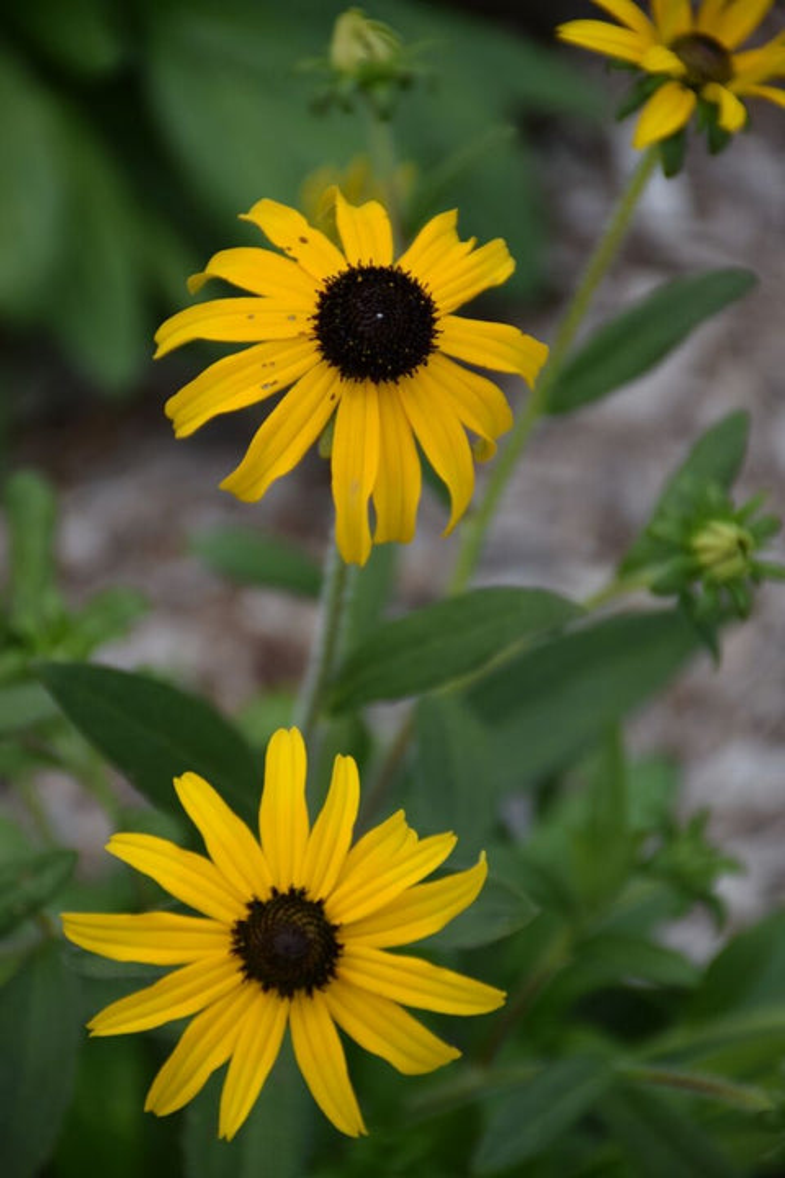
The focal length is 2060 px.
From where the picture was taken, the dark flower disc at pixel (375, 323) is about 0.278 m away.
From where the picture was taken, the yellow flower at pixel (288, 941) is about 0.269 m away.
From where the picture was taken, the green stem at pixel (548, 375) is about 0.361 m away.
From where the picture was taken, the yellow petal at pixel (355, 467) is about 0.282 m away.
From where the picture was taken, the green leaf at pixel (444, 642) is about 0.334 m away.
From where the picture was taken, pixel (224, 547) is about 0.418 m away.
